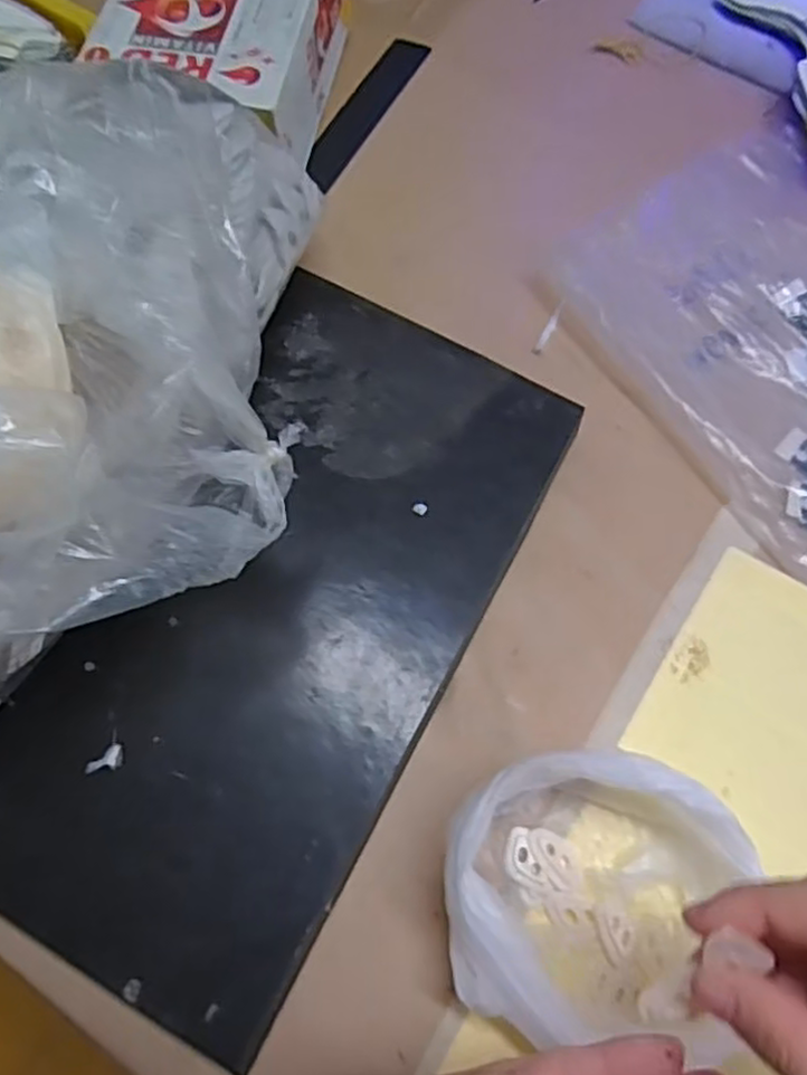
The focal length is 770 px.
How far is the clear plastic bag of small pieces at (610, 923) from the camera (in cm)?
28.6
